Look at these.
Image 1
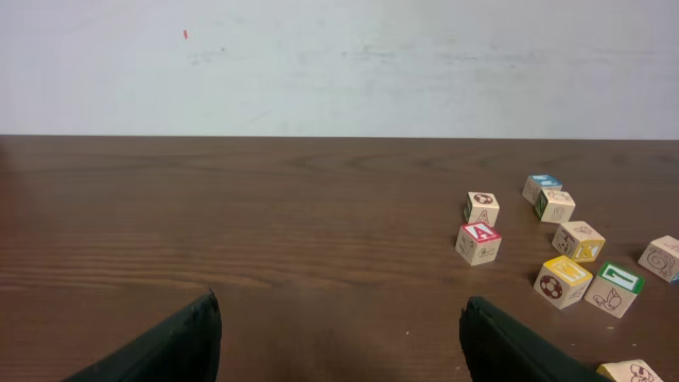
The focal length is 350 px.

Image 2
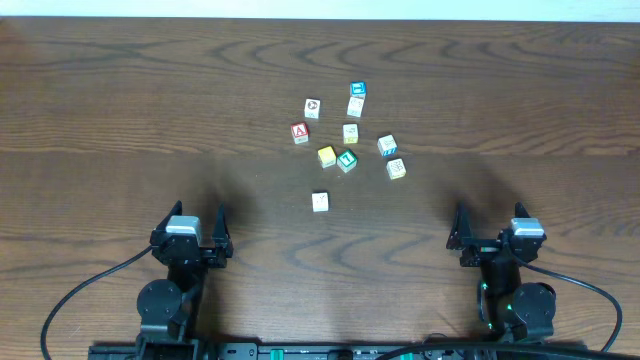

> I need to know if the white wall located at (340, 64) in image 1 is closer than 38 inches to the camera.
yes
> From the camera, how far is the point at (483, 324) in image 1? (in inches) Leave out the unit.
3.3
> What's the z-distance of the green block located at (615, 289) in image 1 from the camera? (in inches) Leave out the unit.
11.3
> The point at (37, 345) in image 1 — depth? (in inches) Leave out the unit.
10.3
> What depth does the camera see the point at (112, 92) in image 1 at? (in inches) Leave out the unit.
21.8
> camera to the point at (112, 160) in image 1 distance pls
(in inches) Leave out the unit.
20.4
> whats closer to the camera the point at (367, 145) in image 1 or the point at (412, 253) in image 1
point at (412, 253) in image 1
